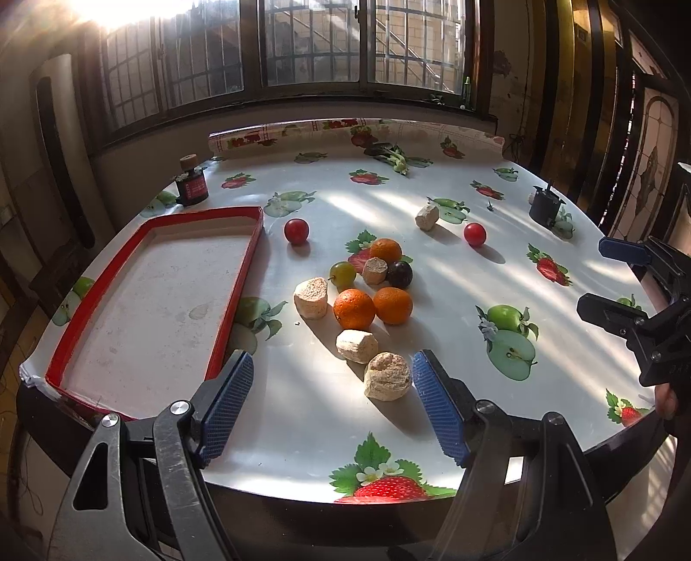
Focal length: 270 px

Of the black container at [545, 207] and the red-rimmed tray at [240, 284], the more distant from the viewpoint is the black container.
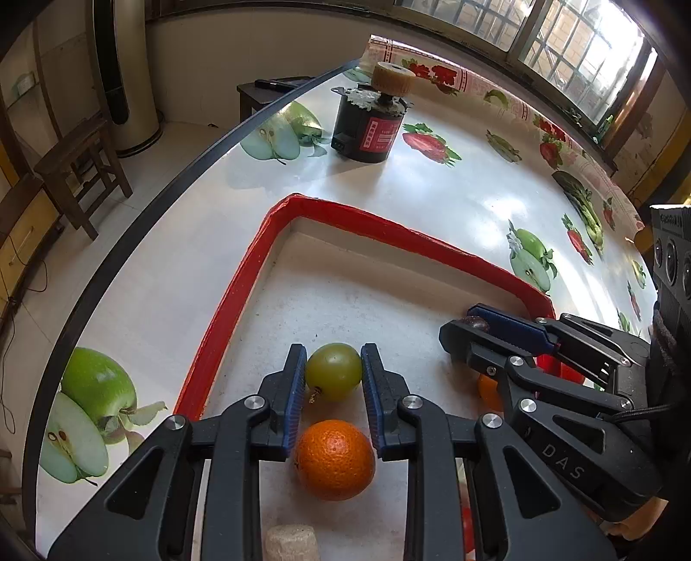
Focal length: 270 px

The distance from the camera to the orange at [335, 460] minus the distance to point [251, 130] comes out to -0.106 m.
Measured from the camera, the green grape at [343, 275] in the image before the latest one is 0.261 m away.
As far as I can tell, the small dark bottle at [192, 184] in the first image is 0.421 m from the camera.
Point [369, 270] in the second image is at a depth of 0.163 m.
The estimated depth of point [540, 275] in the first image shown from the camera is 0.282 m.
